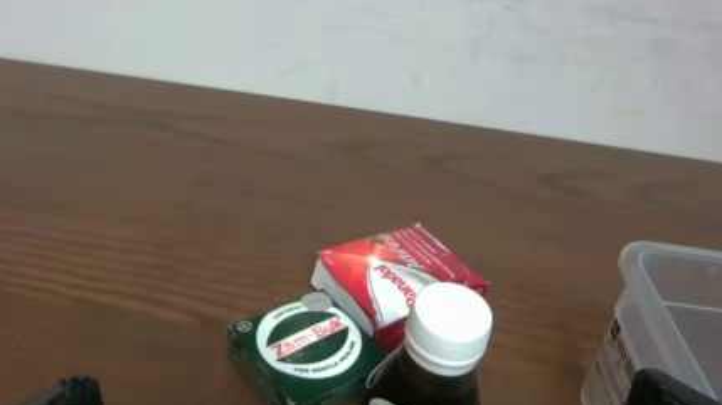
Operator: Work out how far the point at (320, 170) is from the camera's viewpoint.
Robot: It's 49.5 centimetres away.
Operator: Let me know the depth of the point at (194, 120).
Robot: The point at (194, 120) sits about 54.7 centimetres away.
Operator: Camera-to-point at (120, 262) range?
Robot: Maybe 35.8 centimetres.
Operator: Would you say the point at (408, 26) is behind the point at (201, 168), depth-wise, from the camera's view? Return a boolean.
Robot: True
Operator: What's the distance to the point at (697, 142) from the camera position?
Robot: Somewhere near 59.3 centimetres.
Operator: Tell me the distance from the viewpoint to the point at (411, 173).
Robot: The depth is 51.0 centimetres.
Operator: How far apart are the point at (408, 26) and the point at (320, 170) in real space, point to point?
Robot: Somewhere around 17.9 centimetres.
